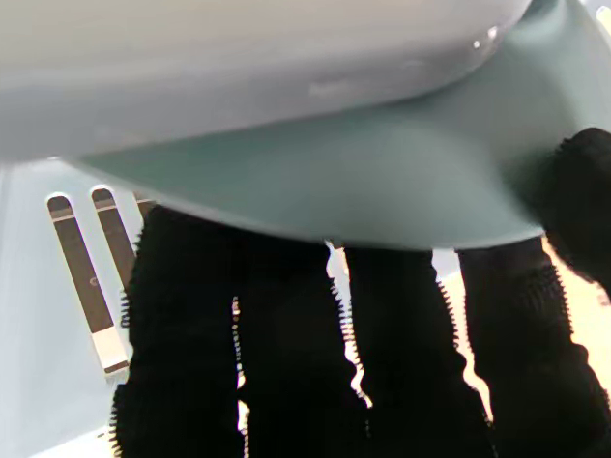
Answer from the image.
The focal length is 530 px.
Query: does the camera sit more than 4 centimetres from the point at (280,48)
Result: yes
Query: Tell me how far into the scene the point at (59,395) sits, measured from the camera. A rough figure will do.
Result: 28 centimetres
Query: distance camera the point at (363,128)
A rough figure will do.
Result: 10 centimetres
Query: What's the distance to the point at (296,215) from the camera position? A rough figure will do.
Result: 9 centimetres
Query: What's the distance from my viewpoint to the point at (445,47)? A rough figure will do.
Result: 8 centimetres
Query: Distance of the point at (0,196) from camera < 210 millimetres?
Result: no
